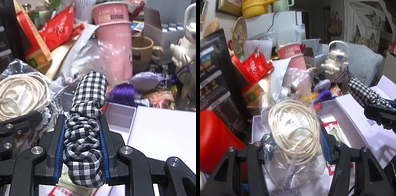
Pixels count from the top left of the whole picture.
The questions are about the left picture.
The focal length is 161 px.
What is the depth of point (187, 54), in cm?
28.5
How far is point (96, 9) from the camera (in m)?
0.323
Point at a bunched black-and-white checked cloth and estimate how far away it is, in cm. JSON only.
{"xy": [88, 115], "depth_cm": 10.7}
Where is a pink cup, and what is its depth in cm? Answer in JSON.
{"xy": [115, 39], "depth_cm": 31.3}
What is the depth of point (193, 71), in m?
0.281
